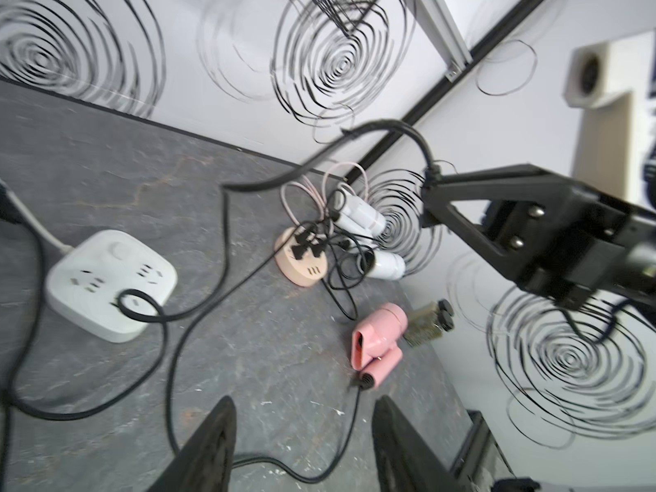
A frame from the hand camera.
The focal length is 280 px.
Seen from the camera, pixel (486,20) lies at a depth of 673 millimeters.
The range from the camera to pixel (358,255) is 691 millimeters.
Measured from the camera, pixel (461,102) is 771 millimeters away.
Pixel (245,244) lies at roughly 469 millimeters from the camera.
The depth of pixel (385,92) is 725 millimeters.
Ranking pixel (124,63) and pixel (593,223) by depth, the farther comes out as pixel (124,63).
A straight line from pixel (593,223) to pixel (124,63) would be 583 millimeters long.
